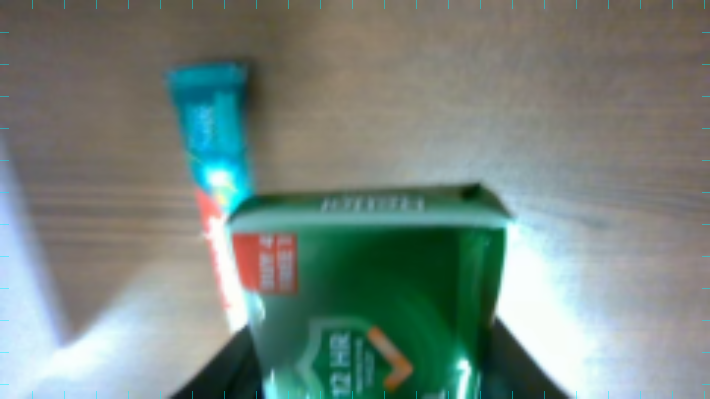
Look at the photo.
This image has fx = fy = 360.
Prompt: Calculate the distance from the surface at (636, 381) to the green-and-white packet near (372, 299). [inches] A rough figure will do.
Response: Around 11 in.

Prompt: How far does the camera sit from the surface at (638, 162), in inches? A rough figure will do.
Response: Around 7 in.

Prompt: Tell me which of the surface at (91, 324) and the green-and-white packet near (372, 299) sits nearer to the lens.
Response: The green-and-white packet near (372, 299).

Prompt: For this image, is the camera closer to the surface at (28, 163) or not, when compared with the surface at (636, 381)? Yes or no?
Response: Yes.

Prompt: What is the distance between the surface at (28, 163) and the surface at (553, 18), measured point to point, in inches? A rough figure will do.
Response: Around 10 in.

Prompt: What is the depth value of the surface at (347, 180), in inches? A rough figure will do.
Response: Around 7 in.

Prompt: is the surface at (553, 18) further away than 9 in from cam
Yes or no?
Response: No.

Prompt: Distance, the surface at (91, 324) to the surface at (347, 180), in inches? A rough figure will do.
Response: Around 7 in.

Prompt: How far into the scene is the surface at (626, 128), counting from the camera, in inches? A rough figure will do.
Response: Around 7 in.

